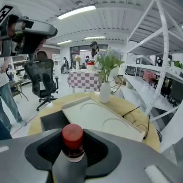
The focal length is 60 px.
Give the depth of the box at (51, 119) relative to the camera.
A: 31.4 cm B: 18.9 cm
B: 18.9 cm
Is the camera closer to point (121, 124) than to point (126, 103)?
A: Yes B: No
A: Yes
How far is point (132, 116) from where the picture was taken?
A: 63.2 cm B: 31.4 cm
B: 31.4 cm
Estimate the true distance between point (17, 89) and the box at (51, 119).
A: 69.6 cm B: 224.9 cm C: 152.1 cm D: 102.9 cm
B: 224.9 cm
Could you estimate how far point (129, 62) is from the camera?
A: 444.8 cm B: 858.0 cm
A: 444.8 cm
